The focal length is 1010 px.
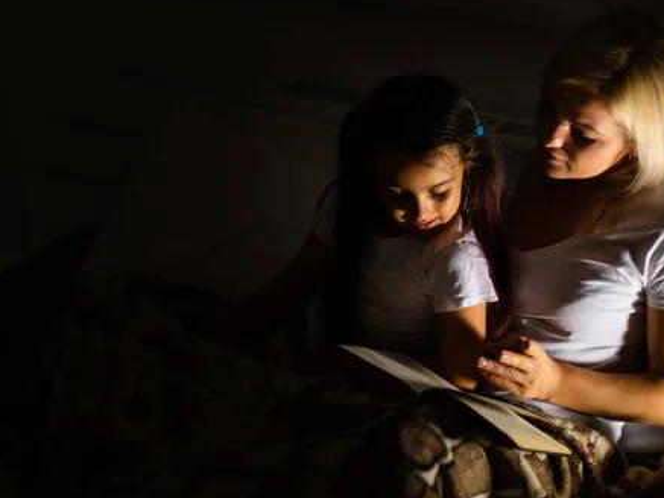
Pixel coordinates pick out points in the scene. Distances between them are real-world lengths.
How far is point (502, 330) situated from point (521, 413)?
0.43 ft

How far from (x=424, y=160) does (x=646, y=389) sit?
15.2 inches

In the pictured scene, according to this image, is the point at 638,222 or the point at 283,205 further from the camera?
the point at 283,205

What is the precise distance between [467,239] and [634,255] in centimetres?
20

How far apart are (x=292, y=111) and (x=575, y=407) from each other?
2.53 feet

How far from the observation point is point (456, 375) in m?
1.26

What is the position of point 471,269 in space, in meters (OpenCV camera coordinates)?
(0.17, 0.03, 1.24)

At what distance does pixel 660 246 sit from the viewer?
121 centimetres

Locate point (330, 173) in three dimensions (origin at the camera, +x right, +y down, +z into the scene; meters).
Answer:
(0.00, -0.12, 1.67)

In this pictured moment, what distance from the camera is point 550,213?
1.31 m

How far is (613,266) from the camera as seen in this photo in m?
1.24

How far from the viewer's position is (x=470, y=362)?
4.12 feet

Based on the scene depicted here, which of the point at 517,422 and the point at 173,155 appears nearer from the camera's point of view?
the point at 517,422

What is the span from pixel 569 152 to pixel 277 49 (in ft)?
2.81

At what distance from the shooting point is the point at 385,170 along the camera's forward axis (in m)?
1.21

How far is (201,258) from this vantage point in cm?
168

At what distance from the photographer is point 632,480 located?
3.96 feet

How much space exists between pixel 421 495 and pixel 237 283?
66cm

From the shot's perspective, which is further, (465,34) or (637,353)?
(465,34)

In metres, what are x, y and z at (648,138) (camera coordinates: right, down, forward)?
(0.37, -0.13, 1.17)

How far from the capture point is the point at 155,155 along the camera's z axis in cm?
177
